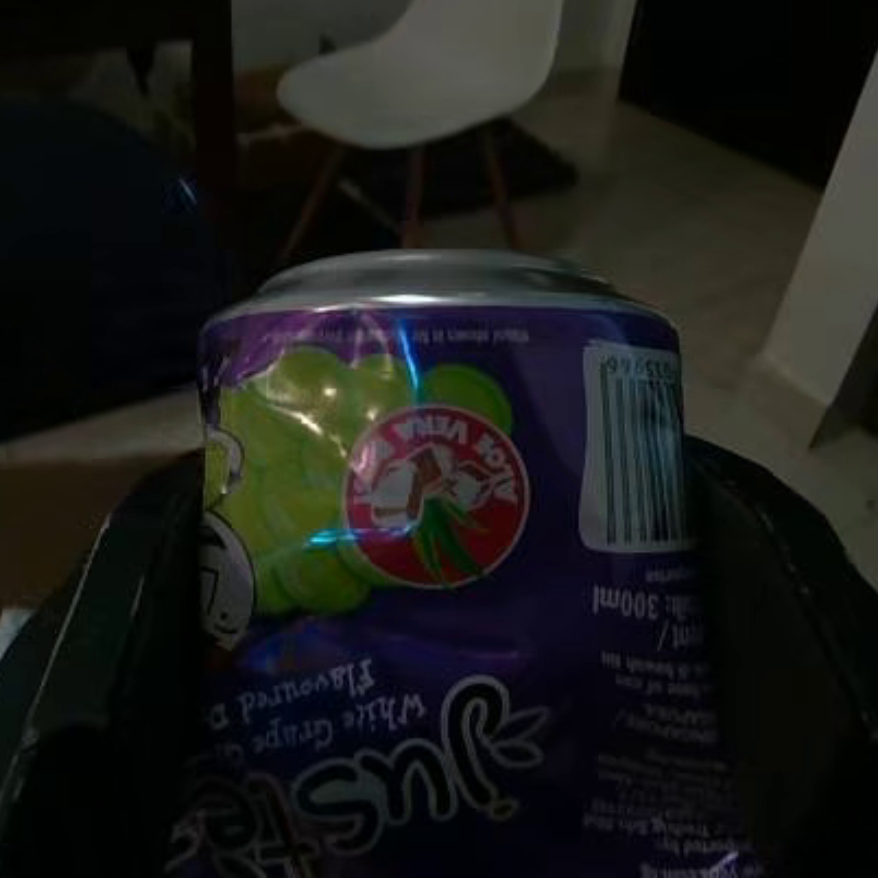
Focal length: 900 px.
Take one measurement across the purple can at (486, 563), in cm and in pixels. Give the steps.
True span ≈ 4.8 cm
Endpoints: (204, 565), (695, 562)
Span in the image = √((695 - 204)² + (565 - 562)²) = 491 px
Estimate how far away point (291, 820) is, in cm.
8.0
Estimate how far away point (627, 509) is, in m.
0.084
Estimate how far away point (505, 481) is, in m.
0.081
